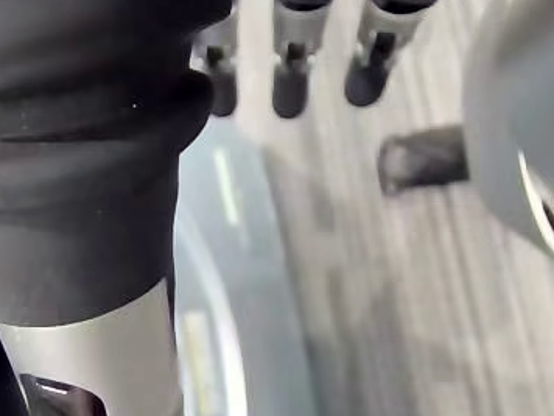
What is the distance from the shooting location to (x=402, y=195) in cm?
62.7

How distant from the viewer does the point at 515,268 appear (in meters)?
0.563

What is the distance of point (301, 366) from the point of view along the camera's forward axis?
599mm

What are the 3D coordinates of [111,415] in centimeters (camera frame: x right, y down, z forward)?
(-2.8, 3.5, 8.2)

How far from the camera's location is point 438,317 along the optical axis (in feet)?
1.970

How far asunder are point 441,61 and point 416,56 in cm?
3.3

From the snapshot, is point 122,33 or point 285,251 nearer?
point 122,33

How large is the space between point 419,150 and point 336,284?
8.38 inches

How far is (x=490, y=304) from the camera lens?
573 millimetres

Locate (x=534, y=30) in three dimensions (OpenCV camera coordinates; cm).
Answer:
(9.8, -6.8, 17.8)

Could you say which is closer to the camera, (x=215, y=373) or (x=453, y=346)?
(x=215, y=373)

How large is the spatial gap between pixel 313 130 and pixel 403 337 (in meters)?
0.307

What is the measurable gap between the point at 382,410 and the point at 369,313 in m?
0.120

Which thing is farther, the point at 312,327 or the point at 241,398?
the point at 312,327

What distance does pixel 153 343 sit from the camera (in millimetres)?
81

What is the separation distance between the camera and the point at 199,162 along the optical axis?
0.534 metres

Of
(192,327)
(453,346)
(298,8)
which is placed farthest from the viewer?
(453,346)

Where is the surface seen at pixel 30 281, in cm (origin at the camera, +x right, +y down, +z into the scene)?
(-3.3, 1.0, 6.4)

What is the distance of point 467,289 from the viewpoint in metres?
0.586

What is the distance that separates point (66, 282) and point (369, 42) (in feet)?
0.417

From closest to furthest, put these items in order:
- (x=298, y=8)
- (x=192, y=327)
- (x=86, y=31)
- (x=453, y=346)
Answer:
(x=86, y=31), (x=298, y=8), (x=192, y=327), (x=453, y=346)

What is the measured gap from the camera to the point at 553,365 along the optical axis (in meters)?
0.541

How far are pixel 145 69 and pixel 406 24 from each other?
0.109 metres
